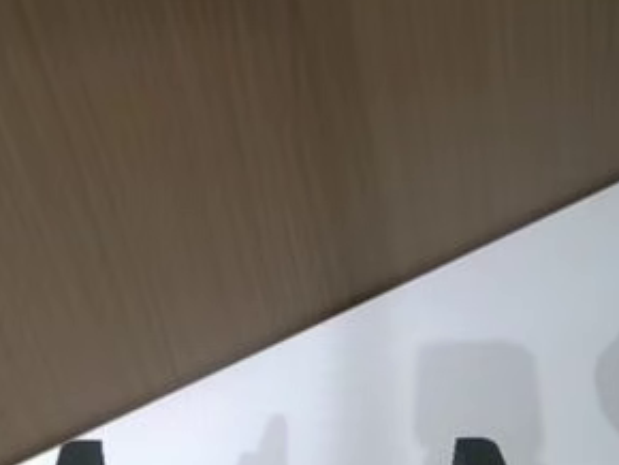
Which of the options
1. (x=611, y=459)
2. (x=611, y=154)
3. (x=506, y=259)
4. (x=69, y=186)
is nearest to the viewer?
(x=611, y=459)

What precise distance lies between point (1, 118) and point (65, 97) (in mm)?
27

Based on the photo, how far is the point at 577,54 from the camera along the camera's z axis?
0.484 meters

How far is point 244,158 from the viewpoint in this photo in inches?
15.52

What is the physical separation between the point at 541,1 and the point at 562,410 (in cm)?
22.2

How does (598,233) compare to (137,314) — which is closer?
(137,314)

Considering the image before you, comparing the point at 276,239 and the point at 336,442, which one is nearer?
the point at 336,442

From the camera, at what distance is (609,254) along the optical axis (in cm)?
45.5

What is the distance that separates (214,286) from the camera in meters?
0.407

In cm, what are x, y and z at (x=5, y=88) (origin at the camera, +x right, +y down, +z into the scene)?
(-12.0, -5.7, 32.7)

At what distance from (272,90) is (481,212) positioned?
6.20 inches

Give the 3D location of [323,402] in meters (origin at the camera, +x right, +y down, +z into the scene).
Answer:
(0.006, 0.078, 0.384)

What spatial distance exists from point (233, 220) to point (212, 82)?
6.7 centimetres

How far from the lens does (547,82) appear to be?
479 millimetres

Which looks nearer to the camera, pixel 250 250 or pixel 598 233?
pixel 250 250

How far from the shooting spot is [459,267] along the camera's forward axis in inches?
18.41

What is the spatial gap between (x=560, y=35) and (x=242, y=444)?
0.919 ft

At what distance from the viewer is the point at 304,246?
0.428 meters

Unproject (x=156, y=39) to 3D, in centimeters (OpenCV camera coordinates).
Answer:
(-6.4, -8.0, 35.5)

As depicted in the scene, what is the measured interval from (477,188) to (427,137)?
5.0 cm

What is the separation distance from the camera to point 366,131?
425mm

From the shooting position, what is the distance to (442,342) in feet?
1.344

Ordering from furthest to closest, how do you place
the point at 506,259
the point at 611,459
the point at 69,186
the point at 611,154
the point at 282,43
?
the point at 611,154 > the point at 506,259 > the point at 282,43 > the point at 69,186 > the point at 611,459
